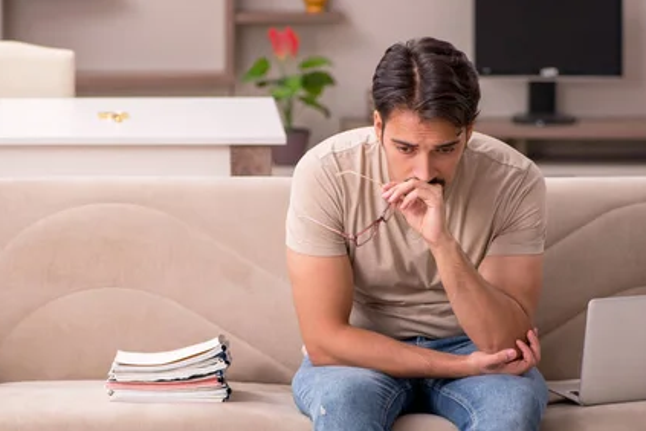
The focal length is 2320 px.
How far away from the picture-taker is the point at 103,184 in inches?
185

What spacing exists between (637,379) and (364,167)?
0.61 meters

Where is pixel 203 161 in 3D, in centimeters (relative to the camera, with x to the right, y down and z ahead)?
(-32, -15, 628)

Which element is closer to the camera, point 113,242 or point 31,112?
point 113,242

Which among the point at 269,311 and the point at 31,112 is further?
the point at 31,112

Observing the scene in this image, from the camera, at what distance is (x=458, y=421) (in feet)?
13.0

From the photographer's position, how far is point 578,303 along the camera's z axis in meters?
4.69

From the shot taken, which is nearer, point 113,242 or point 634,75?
point 113,242

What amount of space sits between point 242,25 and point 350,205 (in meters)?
6.37

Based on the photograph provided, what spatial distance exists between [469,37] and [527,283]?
21.3ft

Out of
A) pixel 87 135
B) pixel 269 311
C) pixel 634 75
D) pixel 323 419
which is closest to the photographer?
pixel 323 419

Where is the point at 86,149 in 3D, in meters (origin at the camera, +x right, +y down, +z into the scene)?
(-0.63, -0.18, 6.20)

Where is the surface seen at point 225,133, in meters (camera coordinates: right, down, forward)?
(-0.27, -0.22, 6.33)

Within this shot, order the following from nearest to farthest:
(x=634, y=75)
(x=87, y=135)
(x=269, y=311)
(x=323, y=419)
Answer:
(x=323, y=419) < (x=269, y=311) < (x=87, y=135) < (x=634, y=75)

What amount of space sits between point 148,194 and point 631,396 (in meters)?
1.11

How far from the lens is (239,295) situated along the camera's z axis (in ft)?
15.2

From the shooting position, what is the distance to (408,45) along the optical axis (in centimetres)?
397

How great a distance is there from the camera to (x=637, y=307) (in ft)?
12.9

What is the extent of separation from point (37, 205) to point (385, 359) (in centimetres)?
98

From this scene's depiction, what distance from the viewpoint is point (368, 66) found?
1047 centimetres

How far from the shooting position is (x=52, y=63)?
7.77 metres

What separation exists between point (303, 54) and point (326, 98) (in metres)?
0.23

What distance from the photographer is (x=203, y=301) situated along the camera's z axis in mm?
4631
